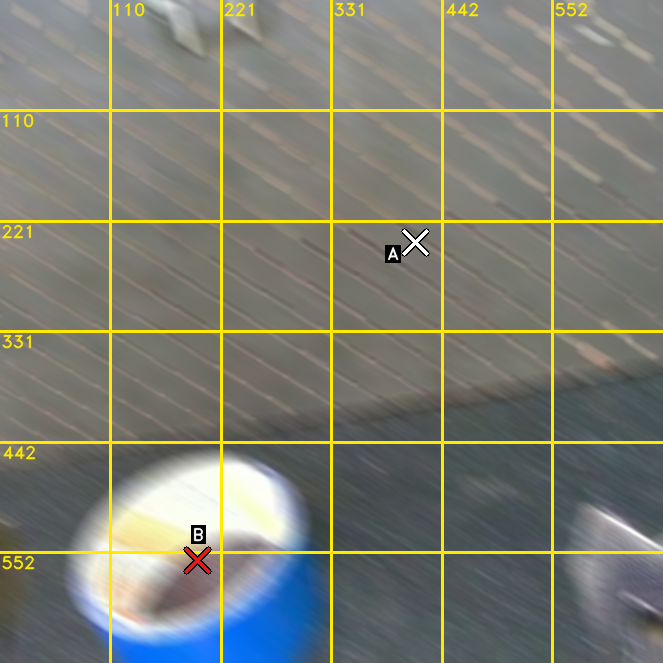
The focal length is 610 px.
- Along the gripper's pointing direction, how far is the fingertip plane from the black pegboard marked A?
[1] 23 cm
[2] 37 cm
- 1
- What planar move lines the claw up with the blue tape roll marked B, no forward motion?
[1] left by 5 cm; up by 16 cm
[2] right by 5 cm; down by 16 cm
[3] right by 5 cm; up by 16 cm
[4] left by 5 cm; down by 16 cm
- 4
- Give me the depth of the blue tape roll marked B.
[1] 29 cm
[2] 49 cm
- 1
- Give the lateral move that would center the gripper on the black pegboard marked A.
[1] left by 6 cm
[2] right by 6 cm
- 2
